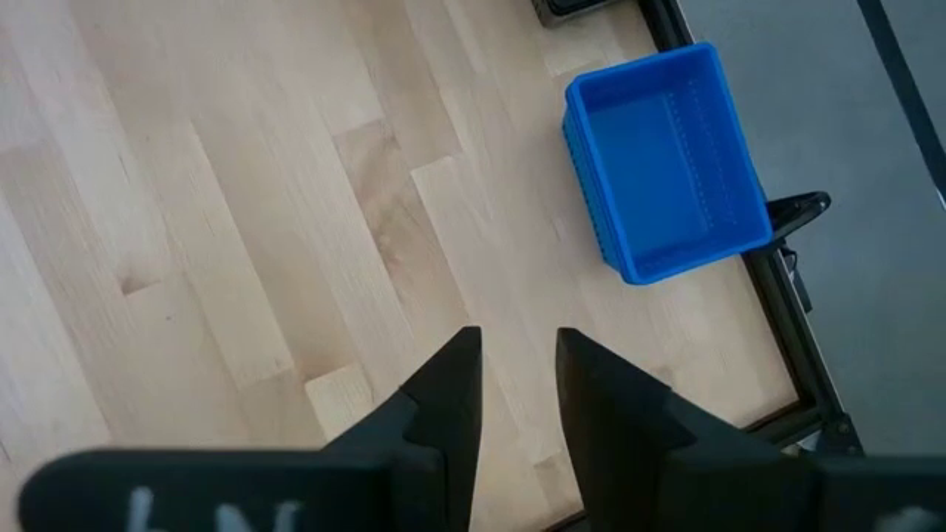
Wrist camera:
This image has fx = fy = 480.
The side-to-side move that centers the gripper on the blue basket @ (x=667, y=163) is 15.2 centimeters right.
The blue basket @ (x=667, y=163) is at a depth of 39.6 centimeters.
